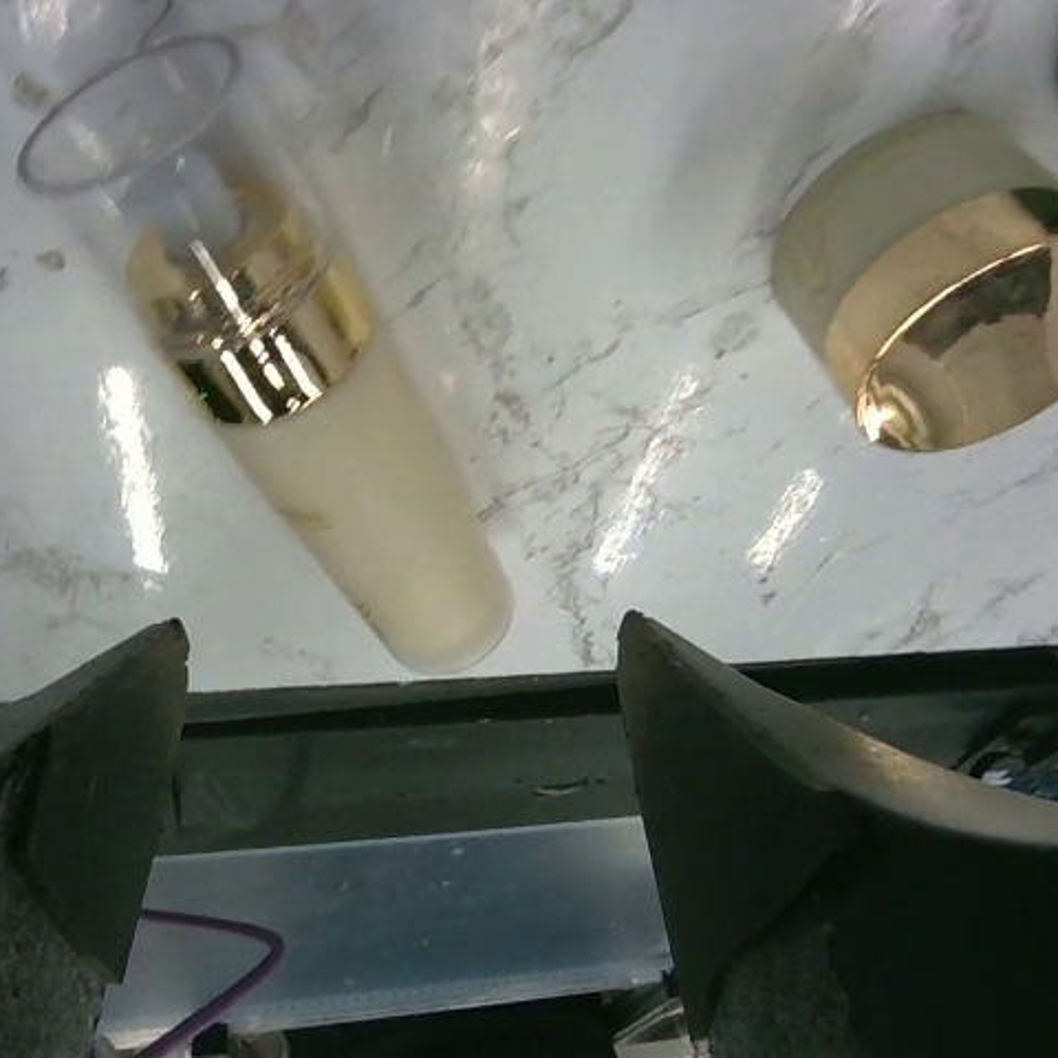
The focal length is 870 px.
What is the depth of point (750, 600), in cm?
32.6
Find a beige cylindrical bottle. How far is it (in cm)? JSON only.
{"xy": [937, 263], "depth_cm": 16.0}
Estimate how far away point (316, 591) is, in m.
0.285
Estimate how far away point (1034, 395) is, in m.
0.184
